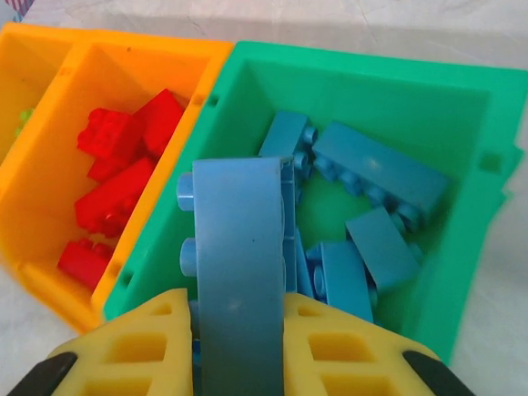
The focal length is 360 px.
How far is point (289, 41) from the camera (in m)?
0.265
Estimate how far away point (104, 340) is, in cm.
6.6
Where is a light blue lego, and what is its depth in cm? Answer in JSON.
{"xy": [399, 184], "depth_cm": 16.2}
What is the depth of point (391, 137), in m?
0.167
